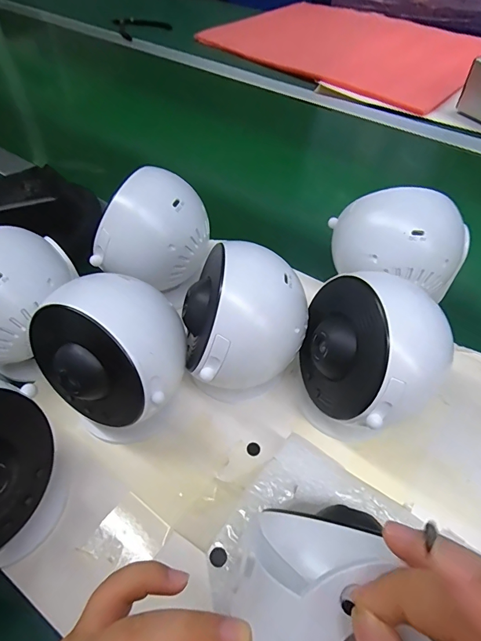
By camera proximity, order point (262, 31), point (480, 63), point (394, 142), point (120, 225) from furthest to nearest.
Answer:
point (394, 142) > point (262, 31) > point (480, 63) > point (120, 225)

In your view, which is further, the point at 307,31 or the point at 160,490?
the point at 307,31

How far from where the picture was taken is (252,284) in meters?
0.262

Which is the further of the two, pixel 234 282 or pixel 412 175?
pixel 412 175

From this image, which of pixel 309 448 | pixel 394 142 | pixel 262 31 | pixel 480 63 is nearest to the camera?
pixel 309 448

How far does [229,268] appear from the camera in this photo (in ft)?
0.850

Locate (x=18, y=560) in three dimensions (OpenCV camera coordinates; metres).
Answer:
(-0.149, 0.161, 0.265)

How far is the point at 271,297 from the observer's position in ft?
0.868

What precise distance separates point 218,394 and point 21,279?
175 millimetres

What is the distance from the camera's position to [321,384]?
28.7cm

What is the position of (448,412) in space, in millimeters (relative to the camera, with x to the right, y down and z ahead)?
(173, 77, 329)

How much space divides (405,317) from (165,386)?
0.517 feet

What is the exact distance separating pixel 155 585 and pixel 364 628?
0.093m

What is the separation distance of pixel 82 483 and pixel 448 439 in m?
0.288

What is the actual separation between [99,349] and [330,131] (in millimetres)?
1171

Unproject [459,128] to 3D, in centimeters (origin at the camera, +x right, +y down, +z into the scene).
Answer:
(36.0, -31.4, 64.9)

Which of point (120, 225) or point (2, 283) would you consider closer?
point (2, 283)

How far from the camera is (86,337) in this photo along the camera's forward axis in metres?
0.269

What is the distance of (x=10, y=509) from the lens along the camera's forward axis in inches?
9.53

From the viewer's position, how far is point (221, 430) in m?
0.321

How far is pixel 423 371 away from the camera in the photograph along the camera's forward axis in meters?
0.251

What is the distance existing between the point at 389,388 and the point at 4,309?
26.2 centimetres

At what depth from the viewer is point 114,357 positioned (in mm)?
258
